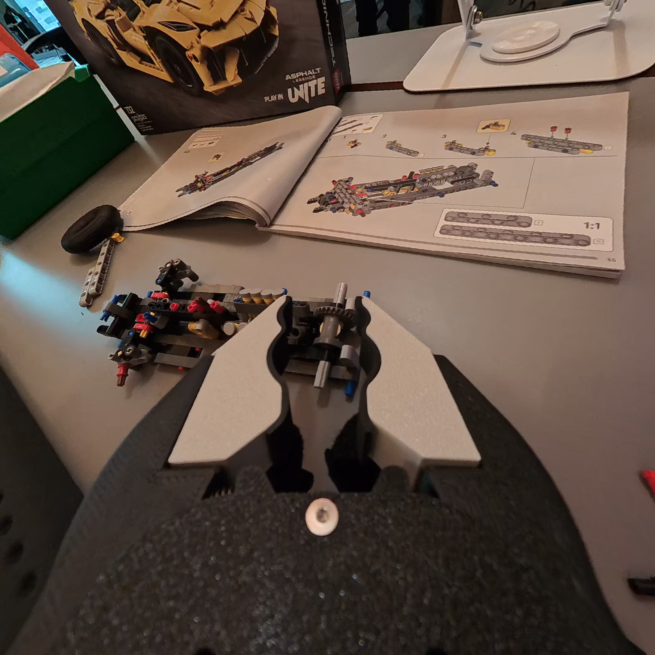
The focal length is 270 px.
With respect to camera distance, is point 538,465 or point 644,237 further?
point 644,237

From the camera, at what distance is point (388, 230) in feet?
0.729

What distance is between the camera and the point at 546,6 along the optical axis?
1759mm

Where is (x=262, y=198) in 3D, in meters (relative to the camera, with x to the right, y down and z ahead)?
(-0.060, -0.119, 0.253)

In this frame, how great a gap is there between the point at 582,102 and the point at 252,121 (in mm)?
390

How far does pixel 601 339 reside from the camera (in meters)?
0.145

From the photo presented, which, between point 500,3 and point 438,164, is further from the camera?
point 500,3

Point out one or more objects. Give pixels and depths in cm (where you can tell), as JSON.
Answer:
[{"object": "grey table", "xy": [496, 336], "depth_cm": 16.0}, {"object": "partly built lego chassis", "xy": [184, 319]}, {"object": "grey beam", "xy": [97, 273], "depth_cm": 29.8}, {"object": "white stand", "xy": [524, 53], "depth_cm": 28.9}, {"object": "green bin", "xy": [53, 148], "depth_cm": 41.7}, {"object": "black tyre", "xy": [90, 228], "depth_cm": 31.9}]

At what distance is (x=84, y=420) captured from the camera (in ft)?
0.689

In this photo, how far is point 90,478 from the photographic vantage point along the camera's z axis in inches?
7.24

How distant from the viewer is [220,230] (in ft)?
0.948

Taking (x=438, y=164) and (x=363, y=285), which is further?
(x=438, y=164)

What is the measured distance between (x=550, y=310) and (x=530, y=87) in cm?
26.3

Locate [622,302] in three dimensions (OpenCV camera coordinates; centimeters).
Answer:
(16.2, -1.4, 15.1)

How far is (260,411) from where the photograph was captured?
0.243 feet

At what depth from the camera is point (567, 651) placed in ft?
0.119

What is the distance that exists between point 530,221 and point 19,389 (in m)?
0.442

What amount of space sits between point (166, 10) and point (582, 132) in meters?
0.467
